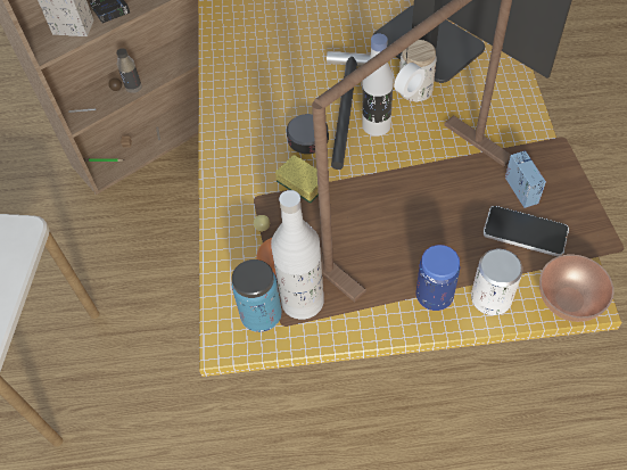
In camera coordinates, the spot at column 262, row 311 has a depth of 4.1 feet.
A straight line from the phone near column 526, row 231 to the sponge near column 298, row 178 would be 1.5 feet long.
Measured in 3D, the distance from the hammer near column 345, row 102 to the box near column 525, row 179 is 1.4 feet.
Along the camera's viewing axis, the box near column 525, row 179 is 4.5 feet out.
